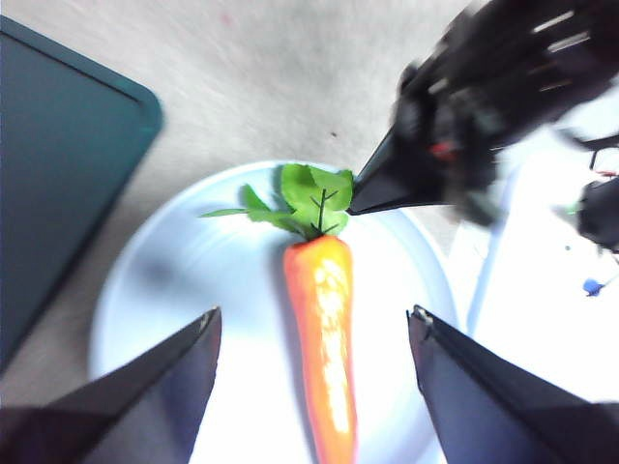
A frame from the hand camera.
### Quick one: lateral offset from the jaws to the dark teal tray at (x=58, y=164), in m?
0.179 metres left, more or less.

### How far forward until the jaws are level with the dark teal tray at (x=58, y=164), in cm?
Roughly 18.9 centimetres ahead of the tips.

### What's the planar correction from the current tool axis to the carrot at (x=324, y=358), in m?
It's 0.005 metres right and 0.093 metres down.

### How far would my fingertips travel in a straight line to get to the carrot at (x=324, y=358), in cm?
Roughly 14.2 centimetres.

